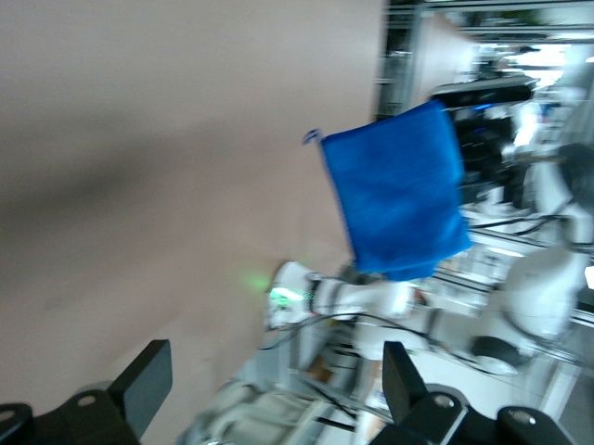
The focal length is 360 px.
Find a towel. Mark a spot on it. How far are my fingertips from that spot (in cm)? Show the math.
Where the fingertips would meet: pixel (277, 362), depth ~ 16.4 cm
Towel: pixel (398, 190), depth ~ 27.0 cm
Forward = object depth - fingertip depth = 27.0 - 16.4 = 10.6 cm
Right of the fingertips ~ 8.4 cm
Down from the fingertips ~ -8.9 cm
Distance = sqrt(forward**2 + right**2 + down**2) = sqrt(10.6**2 + 8.4**2 + (-8.9)**2) = 16.2 cm
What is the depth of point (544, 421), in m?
0.095
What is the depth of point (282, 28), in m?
0.881
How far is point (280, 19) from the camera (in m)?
0.870
